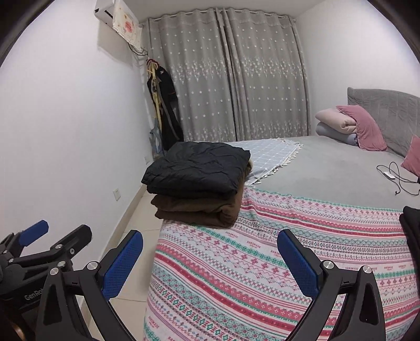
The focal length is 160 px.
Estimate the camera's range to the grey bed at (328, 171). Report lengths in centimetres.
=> 66.7cm.
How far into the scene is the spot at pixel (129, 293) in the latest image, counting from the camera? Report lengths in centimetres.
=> 63.2cm.
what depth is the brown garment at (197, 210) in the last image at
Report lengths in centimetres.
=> 46.7cm.
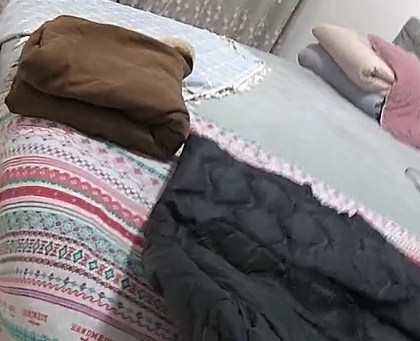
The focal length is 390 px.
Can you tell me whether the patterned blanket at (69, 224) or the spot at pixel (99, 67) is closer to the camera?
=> The patterned blanket at (69, 224).
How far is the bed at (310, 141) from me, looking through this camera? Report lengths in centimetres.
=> 102.9cm.
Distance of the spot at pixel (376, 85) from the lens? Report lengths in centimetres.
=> 176.1cm.
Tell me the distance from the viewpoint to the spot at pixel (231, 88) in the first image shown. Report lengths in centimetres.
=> 223.1cm.
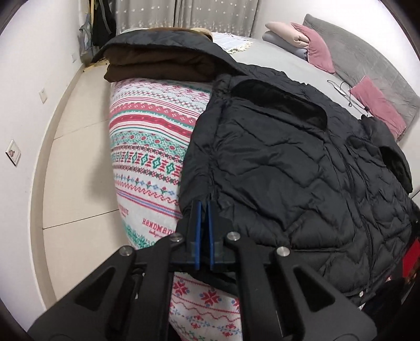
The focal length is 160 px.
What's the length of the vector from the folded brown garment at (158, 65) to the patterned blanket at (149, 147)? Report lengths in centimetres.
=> 22.8cm.
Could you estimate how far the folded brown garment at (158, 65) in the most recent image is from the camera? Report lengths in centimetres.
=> 30.2cm.
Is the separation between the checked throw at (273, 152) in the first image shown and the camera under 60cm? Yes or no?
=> No.
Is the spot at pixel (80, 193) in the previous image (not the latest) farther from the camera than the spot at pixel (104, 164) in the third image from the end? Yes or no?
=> No.
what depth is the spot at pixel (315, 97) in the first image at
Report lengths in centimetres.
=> 200.7cm.
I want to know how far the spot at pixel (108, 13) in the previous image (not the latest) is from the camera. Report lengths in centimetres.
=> 123.6cm.
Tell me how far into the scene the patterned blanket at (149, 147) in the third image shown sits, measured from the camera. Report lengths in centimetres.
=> 19.8cm.
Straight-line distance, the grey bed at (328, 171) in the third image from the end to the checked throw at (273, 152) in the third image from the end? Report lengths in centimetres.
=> 46.0cm.
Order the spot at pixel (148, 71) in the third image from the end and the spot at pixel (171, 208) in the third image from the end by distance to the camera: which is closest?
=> The spot at pixel (171, 208) in the third image from the end.
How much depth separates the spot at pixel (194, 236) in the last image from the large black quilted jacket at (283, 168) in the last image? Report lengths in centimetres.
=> 11.6cm.
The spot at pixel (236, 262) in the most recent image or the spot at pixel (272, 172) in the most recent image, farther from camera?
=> The spot at pixel (272, 172) in the most recent image.
